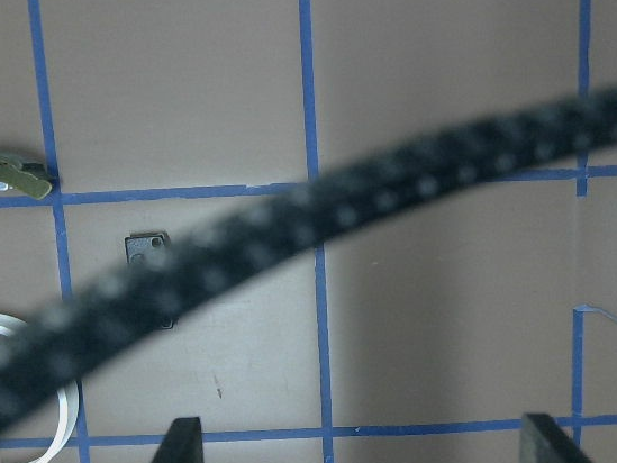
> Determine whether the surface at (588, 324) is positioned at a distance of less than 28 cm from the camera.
No
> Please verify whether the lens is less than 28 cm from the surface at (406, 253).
No
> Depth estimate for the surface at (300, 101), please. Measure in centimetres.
47.1 cm
